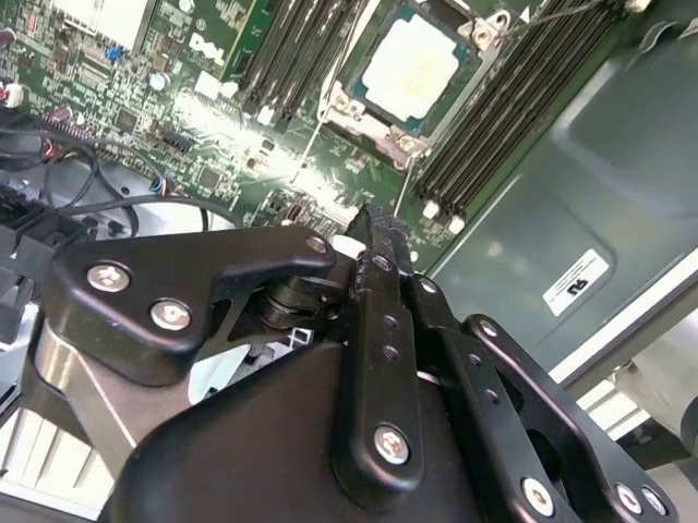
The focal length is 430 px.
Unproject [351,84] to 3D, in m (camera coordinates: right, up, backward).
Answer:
(0.003, 0.100, -0.247)

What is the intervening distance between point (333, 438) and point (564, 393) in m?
0.068

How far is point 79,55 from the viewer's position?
245 millimetres

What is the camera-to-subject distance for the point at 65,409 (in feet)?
0.244

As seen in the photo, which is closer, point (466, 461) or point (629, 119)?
point (466, 461)

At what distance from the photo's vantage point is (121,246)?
77 mm

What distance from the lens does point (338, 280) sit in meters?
0.115

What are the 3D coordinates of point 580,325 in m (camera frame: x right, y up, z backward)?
(0.094, -0.027, -0.173)

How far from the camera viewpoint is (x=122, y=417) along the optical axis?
0.062 m

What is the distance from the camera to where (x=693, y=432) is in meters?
0.282

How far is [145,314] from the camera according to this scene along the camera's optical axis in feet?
0.220

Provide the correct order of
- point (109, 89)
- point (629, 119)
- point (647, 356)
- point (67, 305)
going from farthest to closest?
point (647, 356) → point (109, 89) → point (629, 119) → point (67, 305)

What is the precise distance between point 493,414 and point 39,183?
0.309 m

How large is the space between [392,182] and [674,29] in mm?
161

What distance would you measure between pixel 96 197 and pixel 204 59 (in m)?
0.122

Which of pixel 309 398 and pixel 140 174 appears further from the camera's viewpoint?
pixel 140 174

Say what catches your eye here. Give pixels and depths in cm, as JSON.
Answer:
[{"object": "cpu cover", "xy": [376, 122], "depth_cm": 25.6}]

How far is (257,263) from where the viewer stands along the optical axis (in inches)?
3.74
